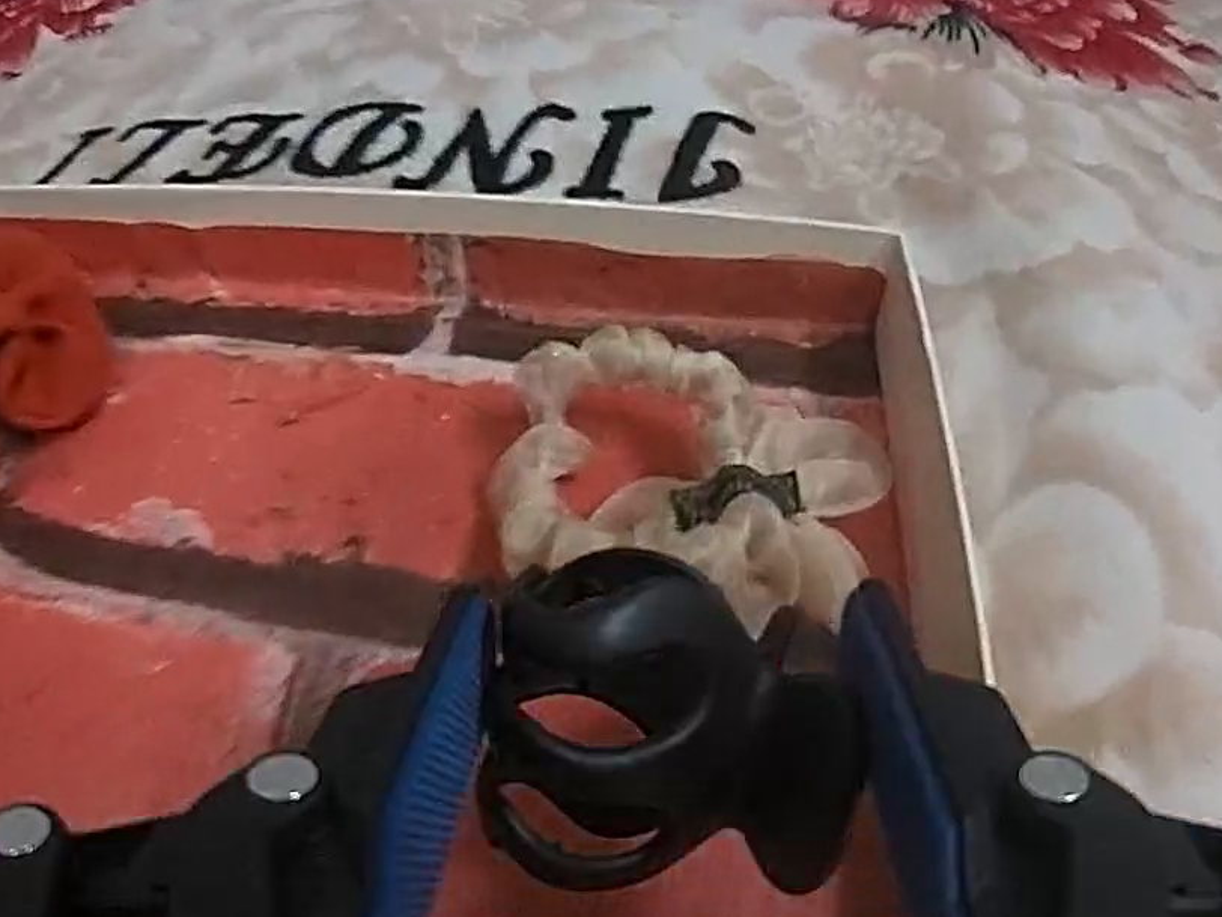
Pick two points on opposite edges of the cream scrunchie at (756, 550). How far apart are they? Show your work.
Actual span ≈ 7.2 cm
Edge pixels: (521, 436), (840, 516)
Span in pixels = √((840 - 521)² + (516 - 436)²) = 329 px
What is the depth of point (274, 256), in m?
0.248
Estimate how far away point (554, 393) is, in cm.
21.0
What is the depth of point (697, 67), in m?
0.352
